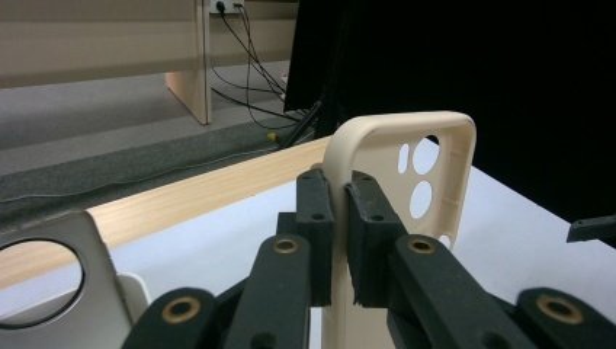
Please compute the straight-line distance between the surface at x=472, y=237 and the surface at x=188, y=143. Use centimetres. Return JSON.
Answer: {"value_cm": 150}
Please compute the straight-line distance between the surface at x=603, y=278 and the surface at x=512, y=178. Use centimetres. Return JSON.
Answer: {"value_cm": 69}
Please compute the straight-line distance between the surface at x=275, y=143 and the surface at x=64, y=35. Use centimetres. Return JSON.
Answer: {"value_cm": 101}
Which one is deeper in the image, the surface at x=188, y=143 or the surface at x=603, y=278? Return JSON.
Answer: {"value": "surface at x=188, y=143"}
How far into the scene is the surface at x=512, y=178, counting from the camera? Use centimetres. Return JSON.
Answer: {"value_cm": 103}
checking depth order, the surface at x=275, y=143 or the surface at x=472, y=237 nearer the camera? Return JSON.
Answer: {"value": "surface at x=472, y=237"}
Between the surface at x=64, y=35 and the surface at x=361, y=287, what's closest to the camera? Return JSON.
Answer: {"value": "surface at x=361, y=287"}
